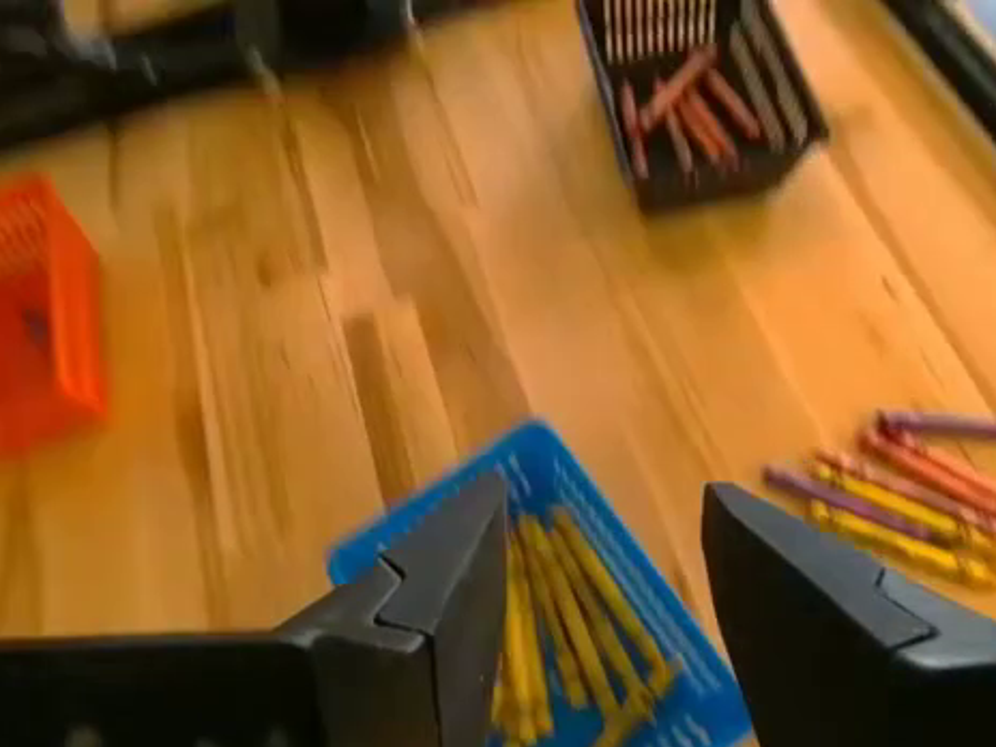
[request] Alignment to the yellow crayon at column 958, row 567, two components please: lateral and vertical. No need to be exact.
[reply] 0.18 m to the right, 0.14 m down
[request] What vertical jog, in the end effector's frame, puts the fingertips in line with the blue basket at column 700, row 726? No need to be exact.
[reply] 0.17 m down
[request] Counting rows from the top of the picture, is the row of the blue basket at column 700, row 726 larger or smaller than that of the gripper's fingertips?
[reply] larger
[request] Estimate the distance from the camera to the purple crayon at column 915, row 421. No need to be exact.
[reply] roughly 0.35 m
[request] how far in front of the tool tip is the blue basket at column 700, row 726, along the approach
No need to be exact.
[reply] roughly 0.12 m
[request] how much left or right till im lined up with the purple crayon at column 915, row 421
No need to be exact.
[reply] 0.17 m to the right
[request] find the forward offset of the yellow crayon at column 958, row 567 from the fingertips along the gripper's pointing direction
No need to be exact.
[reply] roughly 0.18 m
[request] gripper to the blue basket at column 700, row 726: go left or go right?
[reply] right
